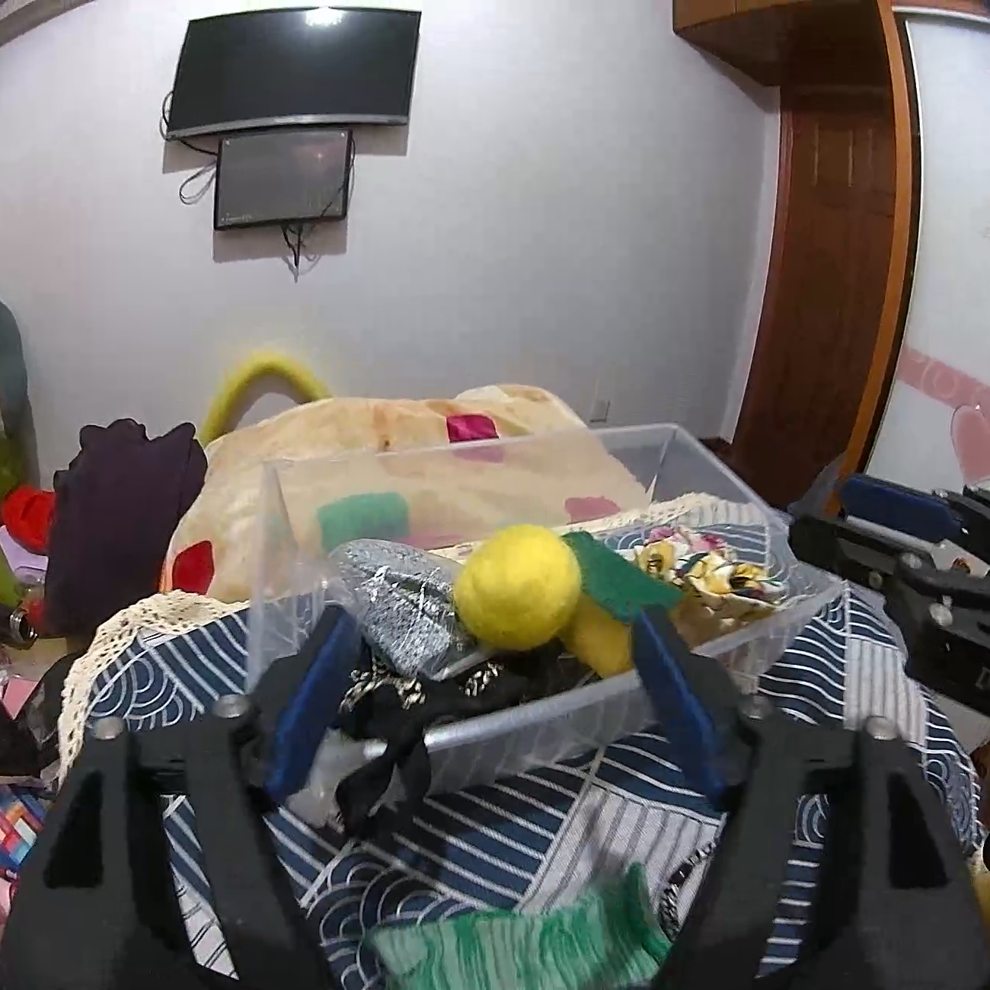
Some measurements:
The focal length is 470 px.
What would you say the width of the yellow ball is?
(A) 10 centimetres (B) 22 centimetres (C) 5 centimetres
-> (C)
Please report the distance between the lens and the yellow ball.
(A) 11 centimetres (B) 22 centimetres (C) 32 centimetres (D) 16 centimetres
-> (D)
